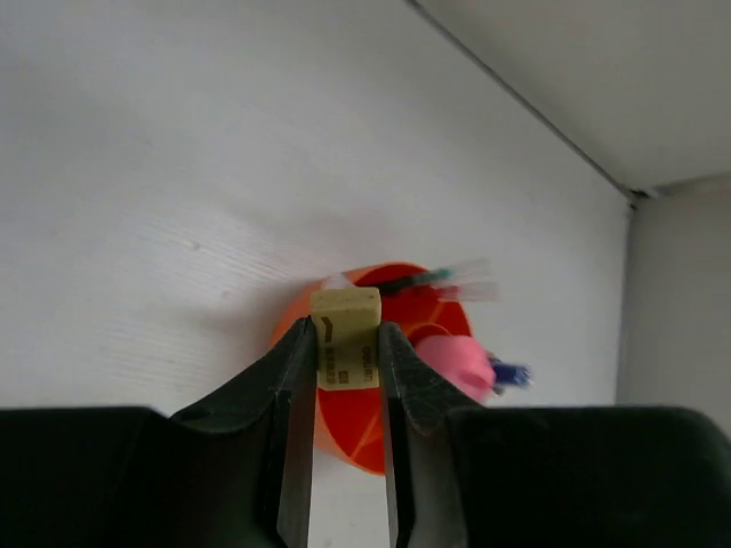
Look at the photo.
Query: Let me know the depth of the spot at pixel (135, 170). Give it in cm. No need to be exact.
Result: Roughly 31 cm from the viewpoint.
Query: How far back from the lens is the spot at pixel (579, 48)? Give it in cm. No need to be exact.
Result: Roughly 52 cm.
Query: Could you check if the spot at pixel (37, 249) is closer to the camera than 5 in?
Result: no
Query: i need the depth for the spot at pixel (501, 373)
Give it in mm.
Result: 296 mm from the camera.
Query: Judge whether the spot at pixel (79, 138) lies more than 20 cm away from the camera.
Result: yes
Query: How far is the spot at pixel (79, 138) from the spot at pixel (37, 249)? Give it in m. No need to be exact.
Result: approx 0.08 m
